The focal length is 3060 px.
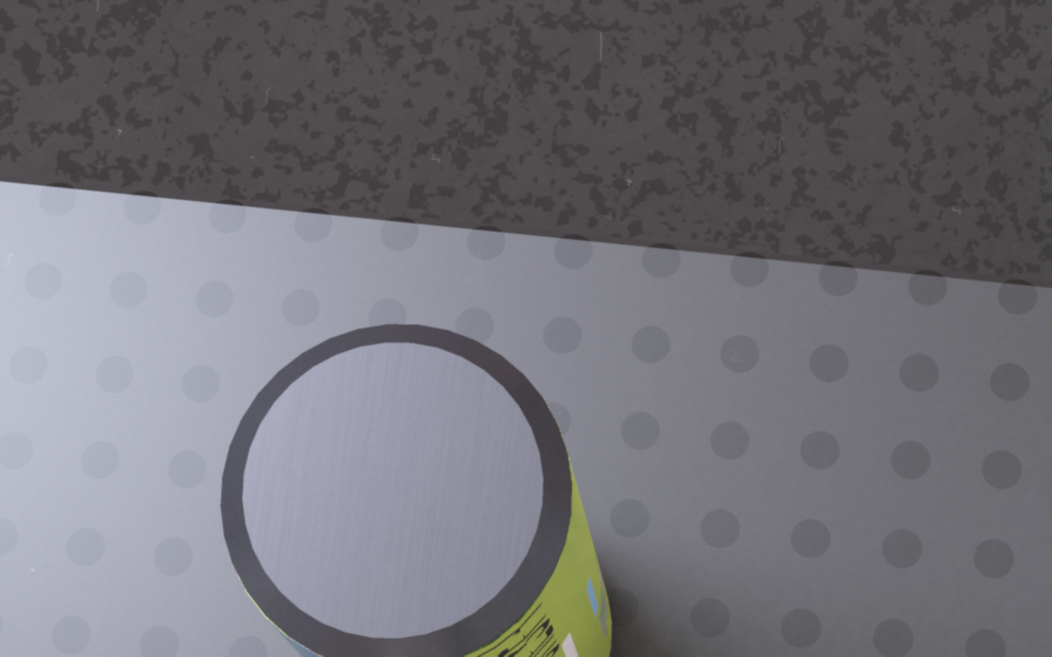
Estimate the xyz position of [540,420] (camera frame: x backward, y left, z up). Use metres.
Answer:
(-0.457, -0.002, -0.014)

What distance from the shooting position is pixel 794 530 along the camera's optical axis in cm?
58.4

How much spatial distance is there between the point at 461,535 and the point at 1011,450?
16.8cm

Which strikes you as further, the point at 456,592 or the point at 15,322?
the point at 15,322

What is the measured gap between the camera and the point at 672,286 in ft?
1.963

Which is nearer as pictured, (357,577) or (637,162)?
(357,577)

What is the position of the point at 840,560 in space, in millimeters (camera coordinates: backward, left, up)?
(-582, -60, -44)

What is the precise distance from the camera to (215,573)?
1.936ft

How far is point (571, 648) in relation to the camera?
1.679 ft

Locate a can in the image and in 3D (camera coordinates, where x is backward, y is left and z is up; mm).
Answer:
(412,505), at (-453, 17, -26)

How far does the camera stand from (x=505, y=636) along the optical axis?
1.495 ft

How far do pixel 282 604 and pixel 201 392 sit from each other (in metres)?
0.153

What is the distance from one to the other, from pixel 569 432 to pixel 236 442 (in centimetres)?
14.1

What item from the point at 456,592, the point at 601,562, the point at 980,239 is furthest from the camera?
the point at 980,239

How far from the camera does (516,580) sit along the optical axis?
1.476 feet

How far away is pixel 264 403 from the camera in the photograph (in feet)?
1.512

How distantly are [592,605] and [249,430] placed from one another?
87mm

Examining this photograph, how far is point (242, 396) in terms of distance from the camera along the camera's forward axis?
0.599 metres
